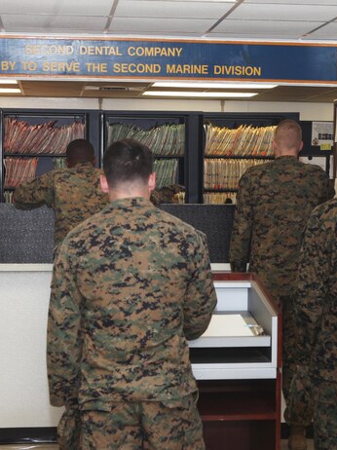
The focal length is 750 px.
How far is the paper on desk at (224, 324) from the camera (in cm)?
330.0
